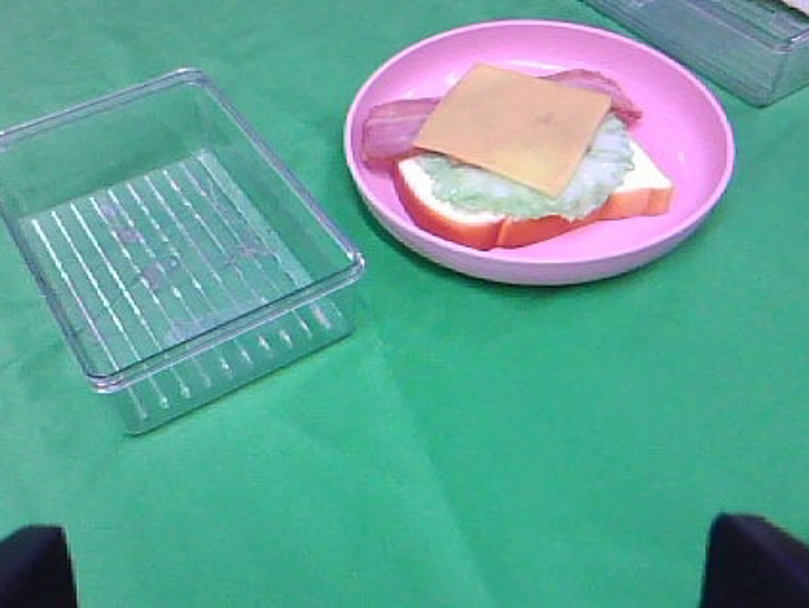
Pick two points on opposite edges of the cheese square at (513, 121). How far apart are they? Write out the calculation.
Physical span ≈ 8.6 cm
Edges: (444, 97), (587, 148)
Span in the image = √((587 - 444)² + (148 - 97)²) = 152 px
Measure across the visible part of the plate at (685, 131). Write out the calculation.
Physical span ≈ 20.8 cm
Edges: (346, 151), (733, 151)
Span in the image = 733 - 346 = 387 px
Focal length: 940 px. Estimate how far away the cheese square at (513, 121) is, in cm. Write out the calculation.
Depth = focal length × physical span / span in the image = 940 × 8.6 / 152 = 53.2 cm
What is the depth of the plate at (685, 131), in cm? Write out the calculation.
Depth = focal length × physical span / span in the image = 940 × 20.8 / 387 = 50.5 cm
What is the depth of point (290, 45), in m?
0.638
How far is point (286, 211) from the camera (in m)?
0.493
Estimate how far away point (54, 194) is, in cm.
53.4
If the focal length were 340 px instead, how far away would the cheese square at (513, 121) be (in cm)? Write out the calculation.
Depth = focal length × physical span / span in the image = 340 × 8.6 / 152 = 19.2 cm
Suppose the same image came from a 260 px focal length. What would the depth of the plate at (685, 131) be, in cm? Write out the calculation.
Depth = focal length × physical span / span in the image = 260 × 20.8 / 387 = 14.0 cm
